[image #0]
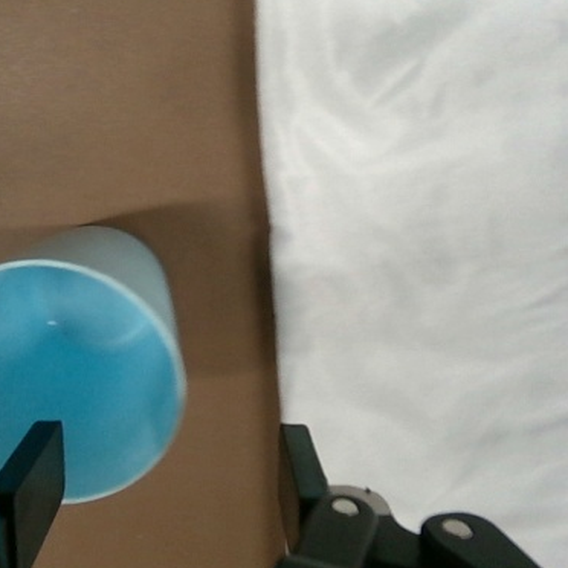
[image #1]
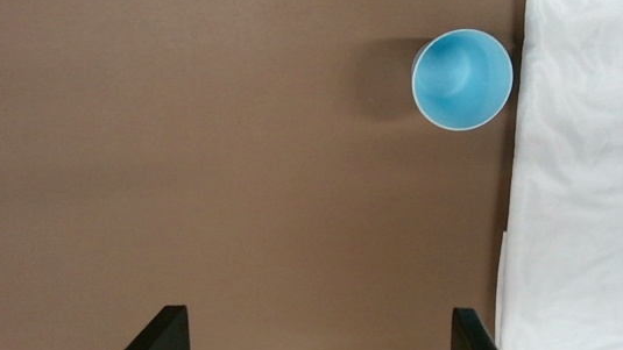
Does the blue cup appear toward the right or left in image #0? left
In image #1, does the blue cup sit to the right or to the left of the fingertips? right
